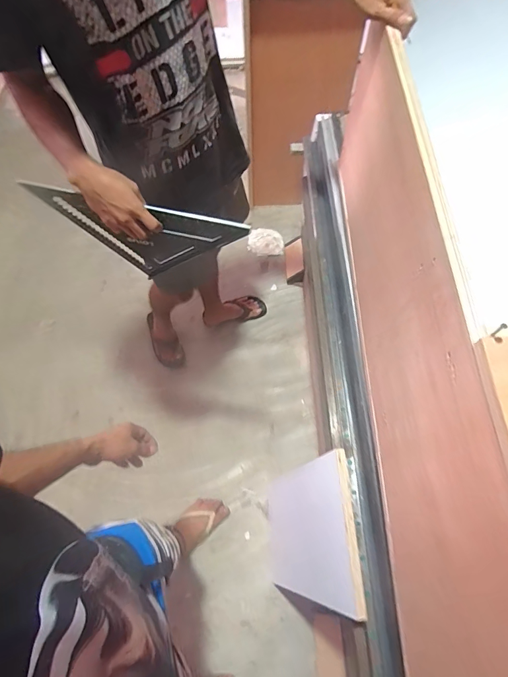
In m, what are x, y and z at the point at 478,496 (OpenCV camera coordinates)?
(0.295, 0.208, 0.508)

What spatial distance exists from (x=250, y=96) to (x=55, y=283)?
118.5 cm

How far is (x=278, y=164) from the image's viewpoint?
69.67 inches

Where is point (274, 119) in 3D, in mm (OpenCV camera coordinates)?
(84, -902, 1593)

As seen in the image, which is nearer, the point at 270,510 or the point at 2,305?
the point at 270,510

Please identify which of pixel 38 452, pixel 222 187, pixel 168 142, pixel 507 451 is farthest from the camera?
pixel 222 187

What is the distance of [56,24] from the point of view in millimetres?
564

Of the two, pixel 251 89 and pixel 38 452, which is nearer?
pixel 38 452

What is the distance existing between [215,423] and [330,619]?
2.361ft

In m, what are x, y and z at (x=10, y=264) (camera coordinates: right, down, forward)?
(-1.190, -0.359, 1.896)

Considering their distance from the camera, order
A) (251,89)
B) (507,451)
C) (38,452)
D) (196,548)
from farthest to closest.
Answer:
(251,89), (196,548), (38,452), (507,451)

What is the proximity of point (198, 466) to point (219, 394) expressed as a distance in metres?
0.283

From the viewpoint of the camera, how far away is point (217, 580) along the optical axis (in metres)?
1.270

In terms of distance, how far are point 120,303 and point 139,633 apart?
1.475 metres

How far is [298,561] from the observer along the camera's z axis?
1267mm

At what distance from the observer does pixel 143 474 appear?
1.397 m

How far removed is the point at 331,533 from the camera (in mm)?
1277

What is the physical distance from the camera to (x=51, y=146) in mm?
662

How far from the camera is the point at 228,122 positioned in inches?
36.00

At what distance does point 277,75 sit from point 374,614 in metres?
1.647

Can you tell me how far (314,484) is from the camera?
1.350 metres

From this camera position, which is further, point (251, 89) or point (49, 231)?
point (49, 231)

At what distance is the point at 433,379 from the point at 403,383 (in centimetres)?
10.3
